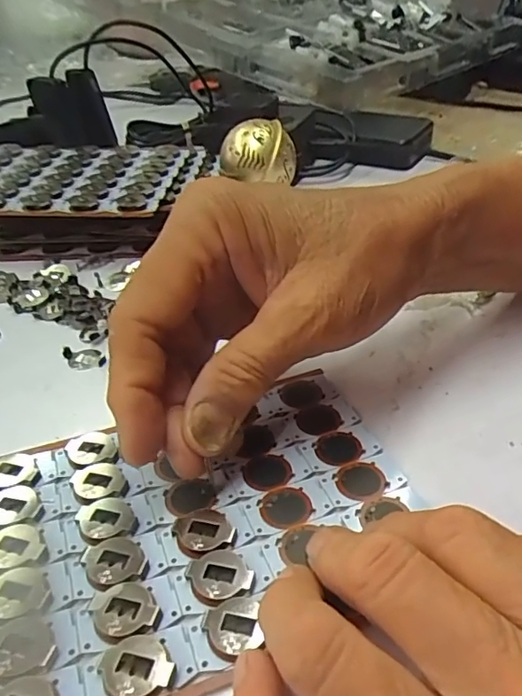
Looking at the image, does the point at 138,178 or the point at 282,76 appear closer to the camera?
the point at 138,178

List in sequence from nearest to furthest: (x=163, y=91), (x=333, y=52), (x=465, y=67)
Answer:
1. (x=333, y=52)
2. (x=465, y=67)
3. (x=163, y=91)

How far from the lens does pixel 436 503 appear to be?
19.1cm

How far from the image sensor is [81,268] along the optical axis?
0.353m

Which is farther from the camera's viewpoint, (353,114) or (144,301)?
(353,114)

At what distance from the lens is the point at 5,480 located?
202 mm

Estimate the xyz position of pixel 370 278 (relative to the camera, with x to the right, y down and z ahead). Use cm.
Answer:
(3.7, -2.3, 18.6)

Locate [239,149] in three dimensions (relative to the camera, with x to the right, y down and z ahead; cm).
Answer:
(-1.4, -13.5, 39.1)

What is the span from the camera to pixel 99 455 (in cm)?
21.1

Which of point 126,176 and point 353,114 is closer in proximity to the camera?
point 126,176

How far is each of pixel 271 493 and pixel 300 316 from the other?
0.066 metres

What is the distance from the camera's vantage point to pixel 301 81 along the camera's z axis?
57.3 cm

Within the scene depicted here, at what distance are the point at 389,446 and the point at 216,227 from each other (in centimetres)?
10.7

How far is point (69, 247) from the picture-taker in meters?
0.368

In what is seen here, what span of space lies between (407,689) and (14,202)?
1.131 ft

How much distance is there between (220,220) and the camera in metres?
0.182

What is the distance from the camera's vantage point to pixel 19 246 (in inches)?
14.61

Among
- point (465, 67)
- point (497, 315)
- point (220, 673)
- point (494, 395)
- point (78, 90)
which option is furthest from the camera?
point (465, 67)

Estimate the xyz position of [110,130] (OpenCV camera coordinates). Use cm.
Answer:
(-13.0, -18.7, 49.8)

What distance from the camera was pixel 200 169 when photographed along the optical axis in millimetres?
416

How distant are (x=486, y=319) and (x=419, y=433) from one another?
0.323 feet

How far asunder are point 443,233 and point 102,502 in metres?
0.161

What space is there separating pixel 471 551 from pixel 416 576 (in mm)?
16
